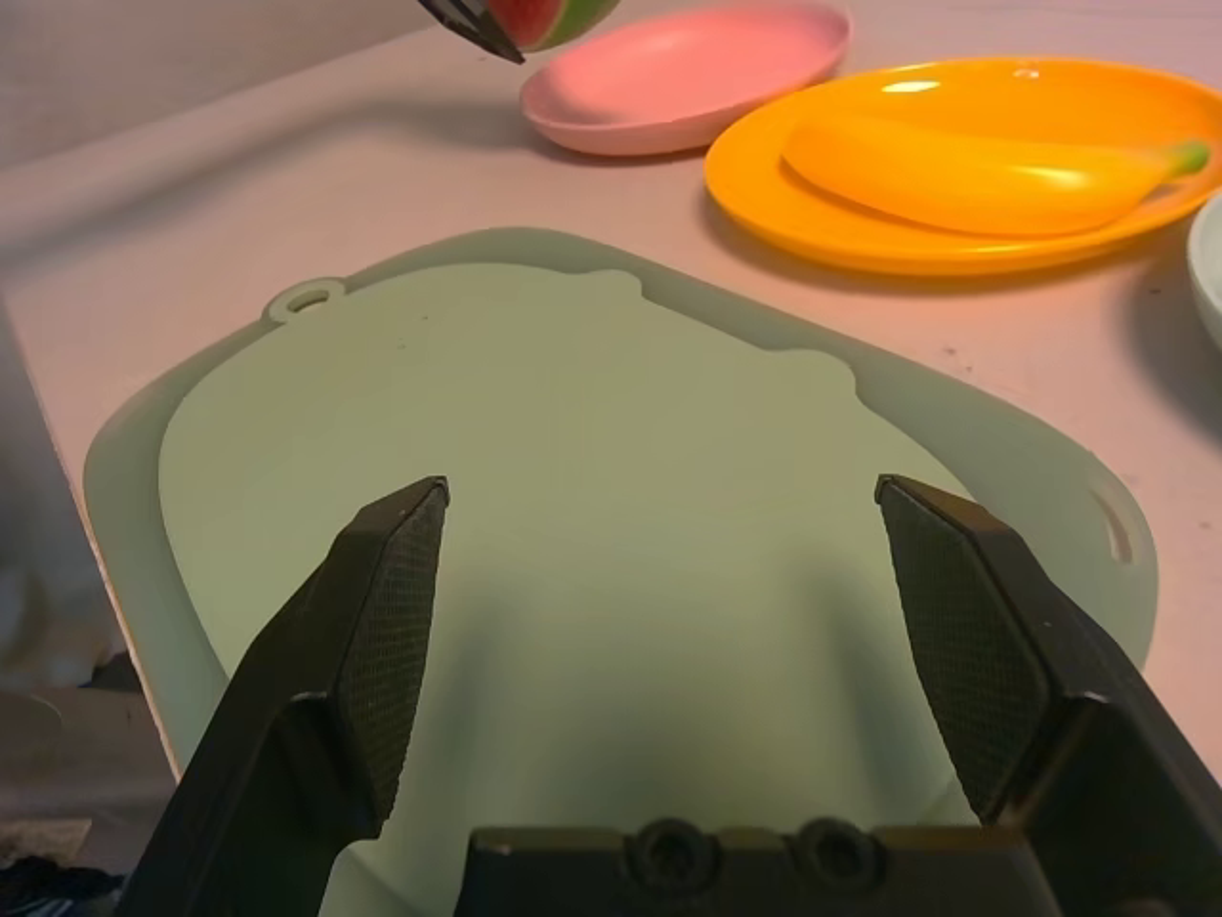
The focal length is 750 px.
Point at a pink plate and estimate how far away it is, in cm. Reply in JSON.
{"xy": [659, 85], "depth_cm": 45.1}
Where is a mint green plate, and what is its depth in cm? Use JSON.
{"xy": [669, 631], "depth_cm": 17.9}
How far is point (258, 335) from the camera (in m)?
0.309
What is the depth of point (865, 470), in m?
0.205
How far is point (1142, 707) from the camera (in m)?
0.074
